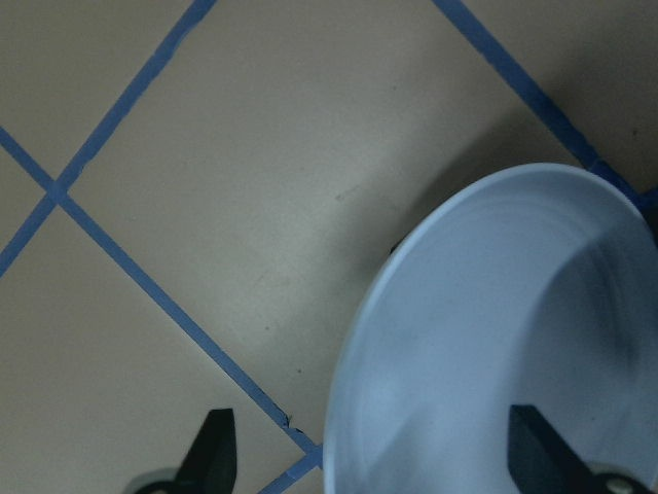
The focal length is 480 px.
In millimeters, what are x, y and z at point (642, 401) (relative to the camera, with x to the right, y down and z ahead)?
(153, 75, 234)

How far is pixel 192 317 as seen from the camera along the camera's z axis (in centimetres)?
29.9

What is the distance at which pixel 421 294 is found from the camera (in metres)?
0.21

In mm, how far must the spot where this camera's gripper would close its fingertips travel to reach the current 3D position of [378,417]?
51

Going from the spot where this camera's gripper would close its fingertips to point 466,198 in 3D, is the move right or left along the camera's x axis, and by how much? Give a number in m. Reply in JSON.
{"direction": "right", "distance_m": 0.035}

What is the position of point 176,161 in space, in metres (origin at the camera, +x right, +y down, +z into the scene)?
(-0.091, -0.051, 0.278)

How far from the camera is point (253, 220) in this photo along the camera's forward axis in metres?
0.28

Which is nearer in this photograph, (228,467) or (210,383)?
(228,467)

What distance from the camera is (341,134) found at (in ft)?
0.85

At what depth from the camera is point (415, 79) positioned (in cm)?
24.7

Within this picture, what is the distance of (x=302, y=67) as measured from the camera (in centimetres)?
25.5

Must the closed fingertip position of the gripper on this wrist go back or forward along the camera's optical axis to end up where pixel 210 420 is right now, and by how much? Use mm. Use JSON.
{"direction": "back", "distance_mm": 22}

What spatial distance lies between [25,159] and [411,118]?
9.31 inches

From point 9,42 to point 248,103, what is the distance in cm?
15.0

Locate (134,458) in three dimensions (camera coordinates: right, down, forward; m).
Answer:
(-0.138, 0.146, 0.331)

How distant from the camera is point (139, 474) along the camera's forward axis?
0.33 m

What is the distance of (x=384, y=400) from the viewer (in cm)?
21.0

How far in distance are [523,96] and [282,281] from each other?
16.5 cm

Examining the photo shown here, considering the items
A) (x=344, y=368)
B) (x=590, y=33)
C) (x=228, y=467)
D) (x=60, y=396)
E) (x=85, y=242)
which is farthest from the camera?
(x=60, y=396)

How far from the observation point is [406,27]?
9.52 inches

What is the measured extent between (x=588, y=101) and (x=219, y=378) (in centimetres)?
26.2

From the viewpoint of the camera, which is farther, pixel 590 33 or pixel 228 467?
pixel 590 33

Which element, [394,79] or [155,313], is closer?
[394,79]

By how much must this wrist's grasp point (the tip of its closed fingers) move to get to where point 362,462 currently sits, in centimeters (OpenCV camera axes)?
(0.0, 3.1, 3.8)

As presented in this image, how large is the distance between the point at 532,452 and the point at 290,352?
0.599ft

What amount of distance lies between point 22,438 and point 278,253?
24.5 cm

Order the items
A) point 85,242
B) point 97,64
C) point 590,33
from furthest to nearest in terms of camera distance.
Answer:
1. point 85,242
2. point 97,64
3. point 590,33
